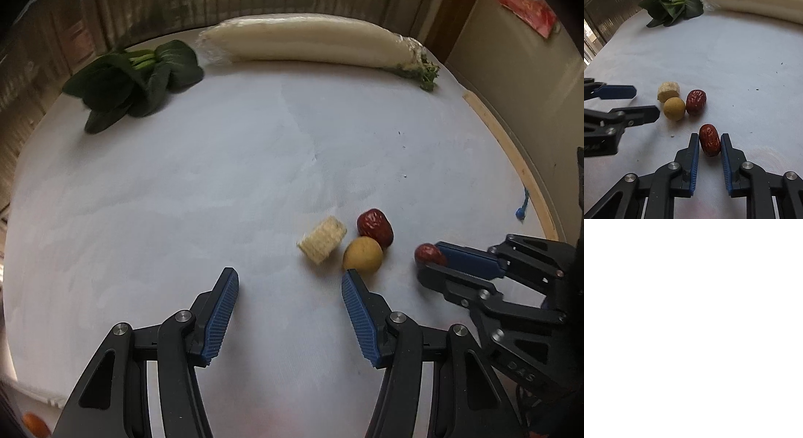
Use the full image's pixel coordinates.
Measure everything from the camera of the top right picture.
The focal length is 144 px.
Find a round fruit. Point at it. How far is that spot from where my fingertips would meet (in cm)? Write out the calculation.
Where the fingertips would meet: at (708, 140), depth ≈ 12.9 cm
Round fruit: at (674, 109), depth ≈ 14.1 cm
Forward = object depth - fingertip depth = 14.1 - 12.9 = 1.2 cm
Right of the fingertips ≈ -3.4 cm
Down from the fingertips ≈ -2.9 cm
Straight-line distance = sqrt(forward^2 + right^2 + down^2) = sqrt(1.2^2 + (-3.4)^2 + (-2.9)^2) = 4.6 cm
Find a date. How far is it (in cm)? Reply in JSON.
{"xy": [710, 140], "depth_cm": 11.4}
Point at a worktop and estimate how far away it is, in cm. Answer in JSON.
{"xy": [775, 88], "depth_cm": 14.9}
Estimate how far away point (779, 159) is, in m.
0.11
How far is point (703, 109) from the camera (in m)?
0.16
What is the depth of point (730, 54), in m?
0.19
